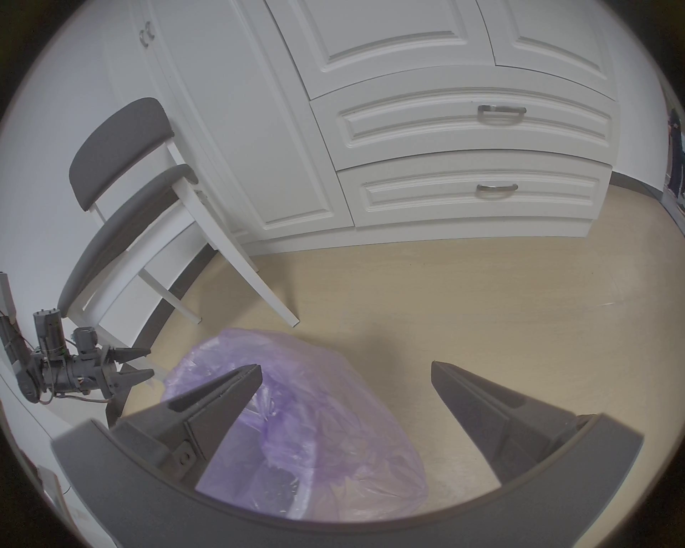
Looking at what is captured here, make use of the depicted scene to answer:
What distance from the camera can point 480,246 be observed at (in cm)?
45.2

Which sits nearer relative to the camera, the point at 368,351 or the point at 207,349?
the point at 207,349

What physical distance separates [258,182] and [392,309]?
541mm

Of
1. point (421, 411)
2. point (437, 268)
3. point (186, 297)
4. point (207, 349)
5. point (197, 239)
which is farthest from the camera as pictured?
point (197, 239)

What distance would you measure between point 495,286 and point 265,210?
71.6 centimetres

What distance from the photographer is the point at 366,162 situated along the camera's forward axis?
40.0 cm

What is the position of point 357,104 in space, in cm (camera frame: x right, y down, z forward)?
(3.1, -35.6, 30.1)

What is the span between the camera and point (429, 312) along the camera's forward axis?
1.268ft

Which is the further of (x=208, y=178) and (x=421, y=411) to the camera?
(x=208, y=178)

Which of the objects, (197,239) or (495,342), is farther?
(197,239)

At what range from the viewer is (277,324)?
0.507 metres

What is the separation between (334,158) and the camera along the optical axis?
1.344ft

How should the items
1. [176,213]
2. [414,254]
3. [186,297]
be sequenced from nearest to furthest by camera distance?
[176,213]
[414,254]
[186,297]

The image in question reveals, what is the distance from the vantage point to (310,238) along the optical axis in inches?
26.13

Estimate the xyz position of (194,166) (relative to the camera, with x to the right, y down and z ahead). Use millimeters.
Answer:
(-533, -392, 494)

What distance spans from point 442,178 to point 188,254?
1260 mm

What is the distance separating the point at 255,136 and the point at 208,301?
2.310 ft

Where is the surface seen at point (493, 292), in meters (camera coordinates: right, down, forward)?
(0.352, 0.042, 0.354)

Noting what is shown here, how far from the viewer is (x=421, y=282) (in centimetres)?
44.7

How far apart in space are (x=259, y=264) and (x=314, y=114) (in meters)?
0.624

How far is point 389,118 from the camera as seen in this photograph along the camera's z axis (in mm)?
309

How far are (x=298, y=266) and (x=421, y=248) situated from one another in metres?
0.425

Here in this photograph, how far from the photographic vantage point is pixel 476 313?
0.342 meters
